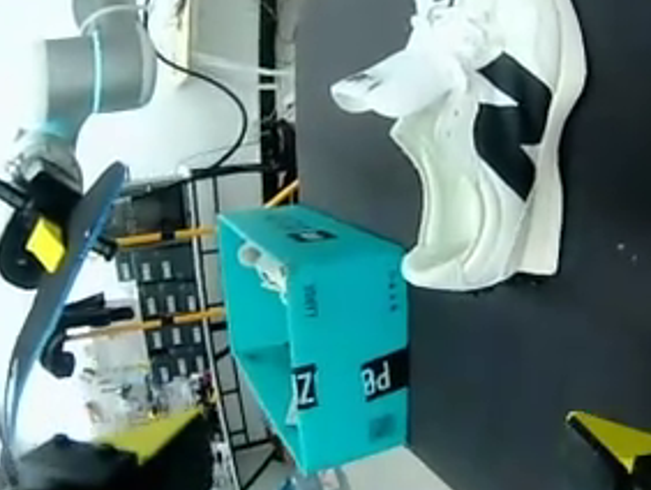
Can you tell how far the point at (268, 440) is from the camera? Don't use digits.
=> Twelve feet
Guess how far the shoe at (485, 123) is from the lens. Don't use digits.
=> One foot
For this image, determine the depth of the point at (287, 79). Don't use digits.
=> Ten feet
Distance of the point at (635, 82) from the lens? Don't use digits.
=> One foot
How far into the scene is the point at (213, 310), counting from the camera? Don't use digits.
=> Nine feet
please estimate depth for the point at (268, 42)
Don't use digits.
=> Eleven feet
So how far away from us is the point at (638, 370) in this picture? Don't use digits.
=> One foot
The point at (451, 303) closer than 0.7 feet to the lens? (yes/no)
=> No
